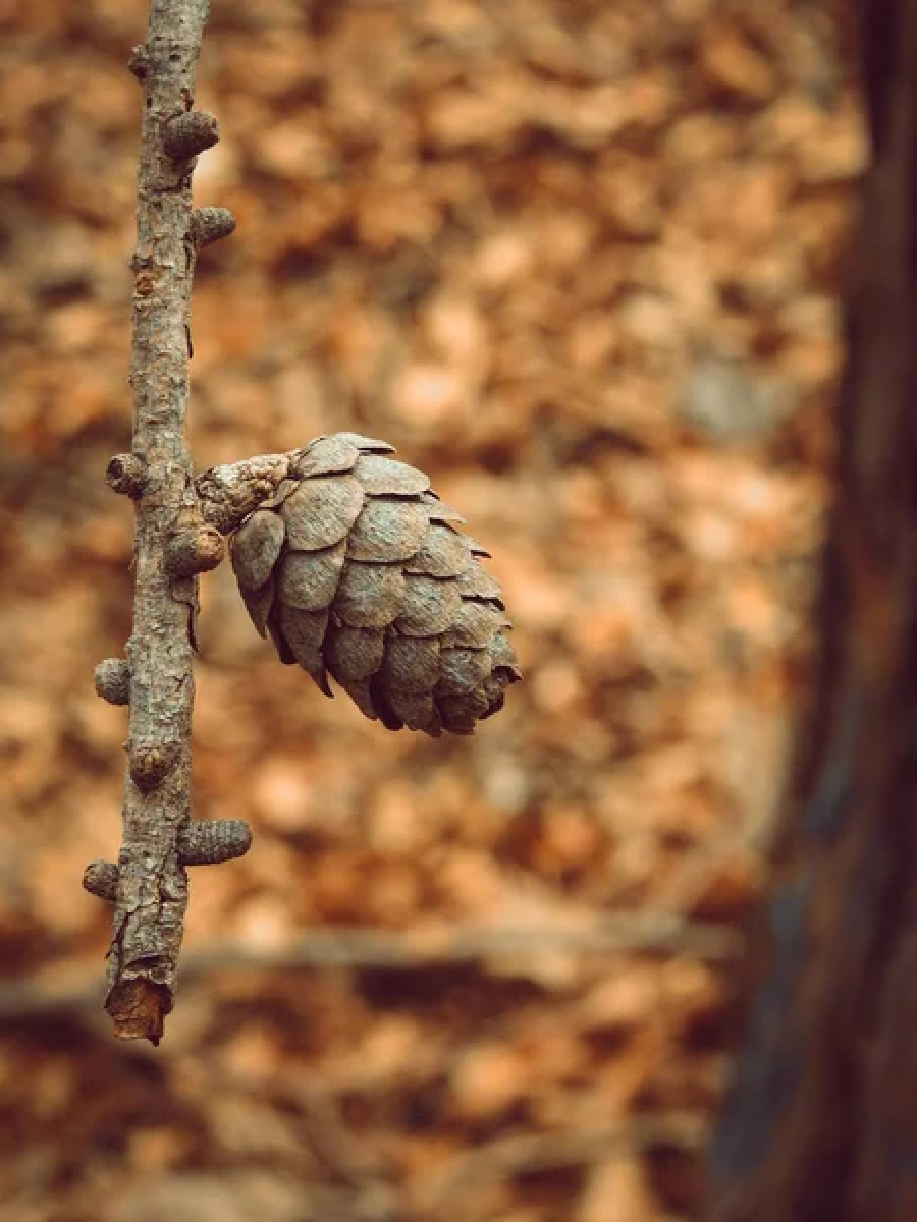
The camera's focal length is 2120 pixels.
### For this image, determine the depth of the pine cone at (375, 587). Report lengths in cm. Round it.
About 19 cm.

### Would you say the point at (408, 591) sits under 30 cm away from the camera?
Yes

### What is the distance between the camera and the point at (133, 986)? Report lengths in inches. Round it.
The point at (133, 986) sits about 7 in away.

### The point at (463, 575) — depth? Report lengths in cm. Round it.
Roughly 19 cm from the viewpoint.

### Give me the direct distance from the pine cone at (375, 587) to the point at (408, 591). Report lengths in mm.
Just about 3 mm.

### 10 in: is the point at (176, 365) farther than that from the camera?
No

